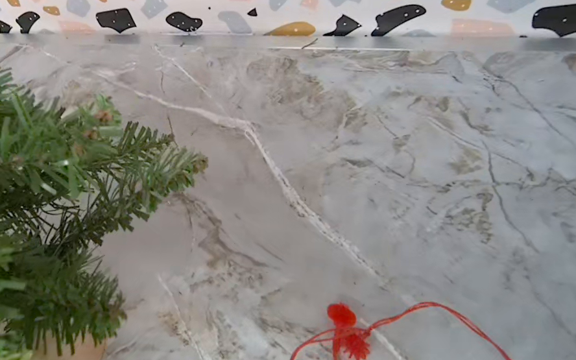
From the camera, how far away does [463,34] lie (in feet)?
1.78

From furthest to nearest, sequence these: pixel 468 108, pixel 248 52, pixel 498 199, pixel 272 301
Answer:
1. pixel 248 52
2. pixel 468 108
3. pixel 498 199
4. pixel 272 301

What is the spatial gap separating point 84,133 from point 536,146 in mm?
409

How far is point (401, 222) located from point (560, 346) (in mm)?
115

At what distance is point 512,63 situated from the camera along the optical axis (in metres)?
0.50

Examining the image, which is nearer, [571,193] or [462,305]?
[462,305]

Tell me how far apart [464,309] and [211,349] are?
0.18 meters

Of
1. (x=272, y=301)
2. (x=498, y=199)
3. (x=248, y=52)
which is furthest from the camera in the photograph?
(x=248, y=52)

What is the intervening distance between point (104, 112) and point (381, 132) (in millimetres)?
355

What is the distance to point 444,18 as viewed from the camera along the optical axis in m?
0.54

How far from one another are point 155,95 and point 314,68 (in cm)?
17.9

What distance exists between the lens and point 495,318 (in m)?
0.37

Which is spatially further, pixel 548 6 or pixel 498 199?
pixel 548 6

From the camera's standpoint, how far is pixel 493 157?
44.1 centimetres

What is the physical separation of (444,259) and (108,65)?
40.5cm

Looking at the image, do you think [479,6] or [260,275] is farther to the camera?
[479,6]

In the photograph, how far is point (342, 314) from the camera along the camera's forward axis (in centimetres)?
36.1

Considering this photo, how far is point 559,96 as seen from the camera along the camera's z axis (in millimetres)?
478

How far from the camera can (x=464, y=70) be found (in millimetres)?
497

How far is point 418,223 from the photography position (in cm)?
40.5

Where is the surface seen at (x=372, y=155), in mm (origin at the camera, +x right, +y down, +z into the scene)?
(68, -22, 441)

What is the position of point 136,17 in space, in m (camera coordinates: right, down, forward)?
(-0.205, -0.208, 0.556)

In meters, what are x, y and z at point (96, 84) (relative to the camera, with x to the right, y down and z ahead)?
(-0.236, -0.111, 0.496)
